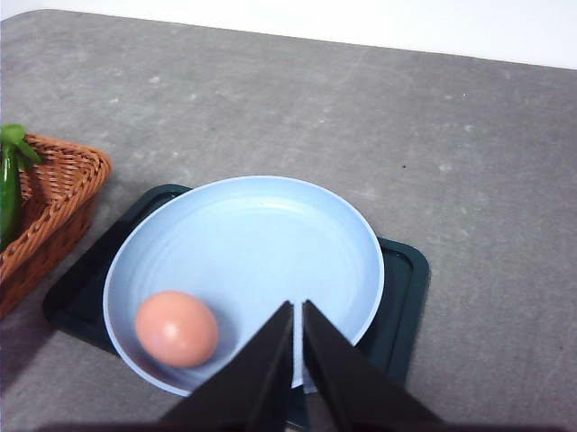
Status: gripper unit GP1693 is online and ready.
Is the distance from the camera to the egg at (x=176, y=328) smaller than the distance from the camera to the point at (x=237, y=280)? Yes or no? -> Yes.
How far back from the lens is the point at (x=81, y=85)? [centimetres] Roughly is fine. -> 58 cm.
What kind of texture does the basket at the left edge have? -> A woven, wicker-like texture
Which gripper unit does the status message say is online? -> The gripper unit that is online is GP1693.
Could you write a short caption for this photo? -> A pinkish-orange, egg-like object rests on a light blue plate set on a black tray, with a brown basket off to the left.
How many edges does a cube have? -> Twelve edges
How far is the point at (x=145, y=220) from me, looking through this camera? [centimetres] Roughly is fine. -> 33 cm.
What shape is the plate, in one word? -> Round
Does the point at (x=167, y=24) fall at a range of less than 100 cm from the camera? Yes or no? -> Yes.
